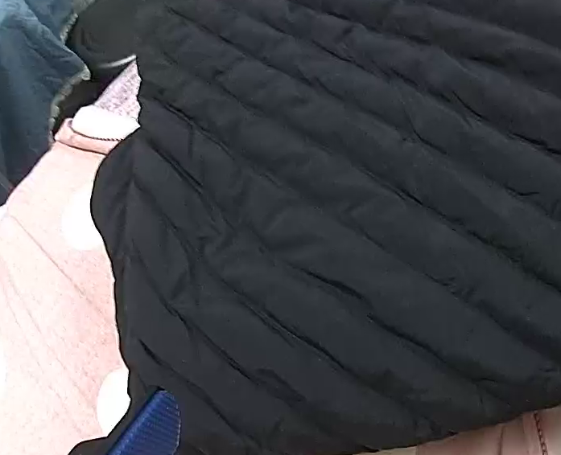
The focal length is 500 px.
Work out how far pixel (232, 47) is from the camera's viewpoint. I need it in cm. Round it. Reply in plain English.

The depth of pixel (232, 47) is 25 cm.

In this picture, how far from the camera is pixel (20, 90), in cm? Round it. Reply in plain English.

Pixel (20, 90) lies at roughly 82 cm from the camera.

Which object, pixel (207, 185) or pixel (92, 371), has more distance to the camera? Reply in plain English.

Between pixel (207, 185) and pixel (92, 371), the one lying at greater depth is pixel (92, 371).

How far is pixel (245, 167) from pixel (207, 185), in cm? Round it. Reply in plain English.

The straight-line distance between pixel (245, 167) and pixel (207, 185) is 2 cm.

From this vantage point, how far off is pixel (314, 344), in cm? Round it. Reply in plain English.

The image puts pixel (314, 344) at a depth of 19 cm.

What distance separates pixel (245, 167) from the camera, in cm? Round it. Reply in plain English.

In this image, the depth of pixel (245, 167) is roughly 23 cm.

